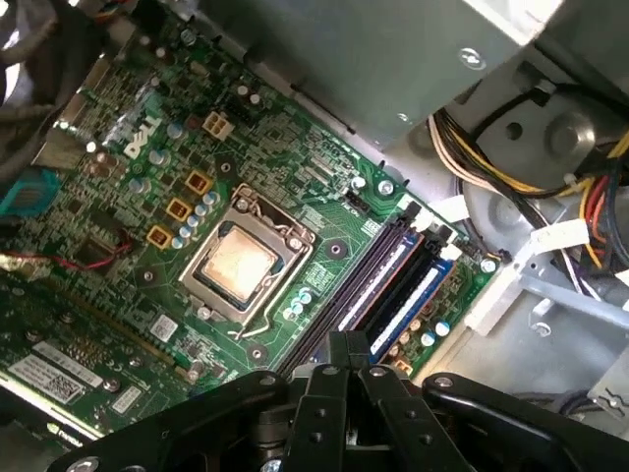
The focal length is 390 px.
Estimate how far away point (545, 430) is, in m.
0.086
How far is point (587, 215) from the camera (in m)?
0.184
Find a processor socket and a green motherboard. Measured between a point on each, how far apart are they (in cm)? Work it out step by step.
Processor socket: at (241, 269), depth ~ 21.3 cm
Green motherboard: at (200, 157), depth ~ 21.1 cm
Difference in the image plane ~ 6.5 cm
Depth difference = 21.3 - 21.1 = 0.2 cm
Total distance = sqrt(difference in the image plane**2 + depth difference**2) = sqrt(6.5**2 + 0.2**2) = 6.5 cm
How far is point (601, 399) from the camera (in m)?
0.181
